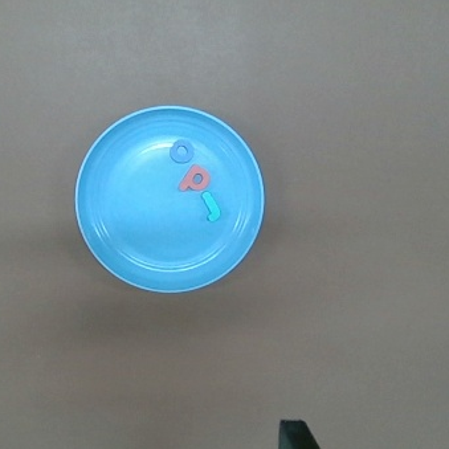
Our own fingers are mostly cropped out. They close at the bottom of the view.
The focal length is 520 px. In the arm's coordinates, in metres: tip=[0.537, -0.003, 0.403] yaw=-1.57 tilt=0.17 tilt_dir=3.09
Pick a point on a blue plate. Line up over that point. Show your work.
Blue plate: at (171, 184)
Spot straight below the gripper: (154, 201)
Gap right in the image: about 0.018 m
Gap up in the image: about 0.018 m
Image right, in the arm's axes = (cos(yaw), sin(yaw)) = (cos(-1.57), sin(-1.57)) = (0.001, -1.000)
Image up, in the arm's axes = (-sin(yaw), cos(yaw)) = (1.000, 0.001)
Move = gap right * image right + gap up * image up = 0.018 * (0.001, -1.000) + 0.018 * (1.000, 0.001) = (0.018, -0.018) m
Goal = tip + move = (0.537, -0.003) + (0.018, -0.018) = (0.555, -0.021) m
Distance to move = sqrt(0.018^2 + (-0.018)^2) = 0.025 m
Already lined up (within 0.02 m)? 0.025 >= 0.02, so no
